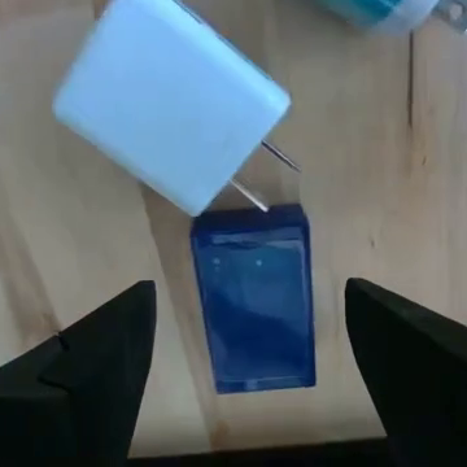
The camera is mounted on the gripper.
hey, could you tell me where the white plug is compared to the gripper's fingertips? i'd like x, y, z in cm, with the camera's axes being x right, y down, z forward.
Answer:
(-2.2, -4.7, -1.1)
